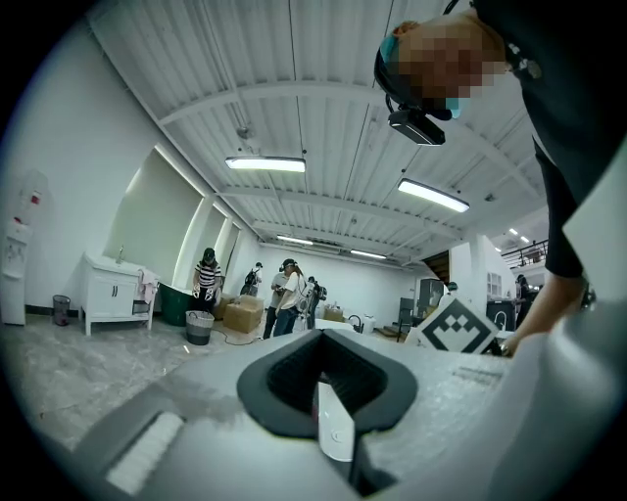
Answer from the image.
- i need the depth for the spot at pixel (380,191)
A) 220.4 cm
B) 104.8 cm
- A
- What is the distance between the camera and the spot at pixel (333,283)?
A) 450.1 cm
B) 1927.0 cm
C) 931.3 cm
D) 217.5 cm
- A
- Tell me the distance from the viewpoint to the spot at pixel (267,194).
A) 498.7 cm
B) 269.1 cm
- B
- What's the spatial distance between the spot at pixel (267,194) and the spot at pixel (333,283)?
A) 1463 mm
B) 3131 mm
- B
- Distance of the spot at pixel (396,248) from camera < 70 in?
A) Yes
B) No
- B
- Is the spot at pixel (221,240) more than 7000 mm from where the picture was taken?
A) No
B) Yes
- A
